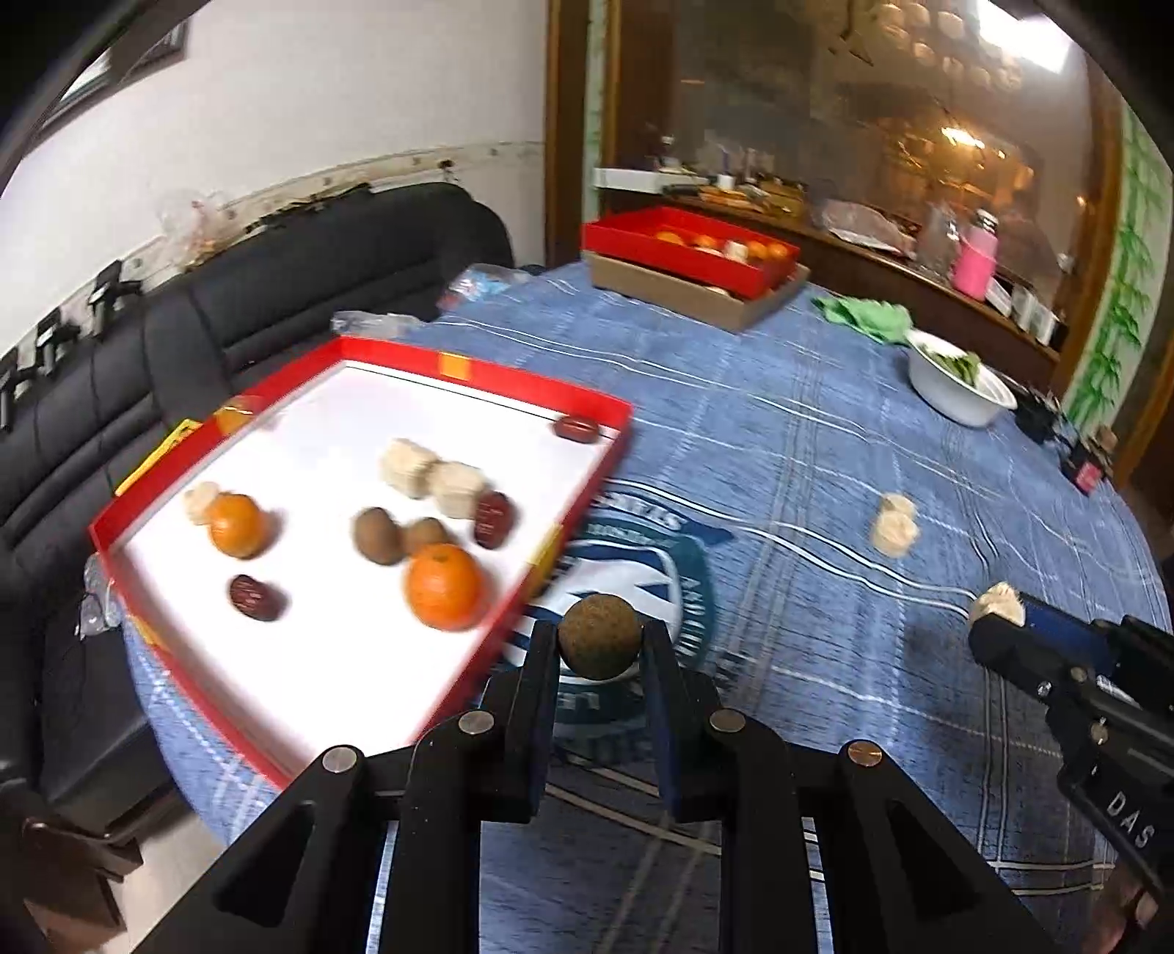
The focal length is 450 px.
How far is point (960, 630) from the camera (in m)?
0.185
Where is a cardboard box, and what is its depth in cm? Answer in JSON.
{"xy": [690, 257], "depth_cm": 43.4}
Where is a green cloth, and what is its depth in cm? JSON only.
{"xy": [866, 316], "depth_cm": 48.4}
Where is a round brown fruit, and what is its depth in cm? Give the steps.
Position in the image: (600, 637)
Edges: (600, 594), (600, 680)
Apparent size = 680 − 594 = 86 px
Actual size ≈ 2.3 cm
Distance = focal length × actual size ÷ apparent size = 450 × 2.3 ÷ 86 = 12.0 cm
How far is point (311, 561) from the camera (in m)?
0.190
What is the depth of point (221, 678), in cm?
13.9
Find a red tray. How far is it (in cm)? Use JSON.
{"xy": [456, 375], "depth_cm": 30.4}
